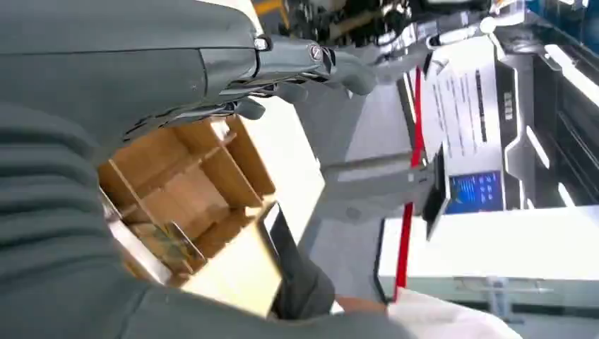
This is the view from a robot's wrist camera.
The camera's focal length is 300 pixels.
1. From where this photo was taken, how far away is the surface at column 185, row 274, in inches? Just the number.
12
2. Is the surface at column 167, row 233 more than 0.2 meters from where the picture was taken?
yes
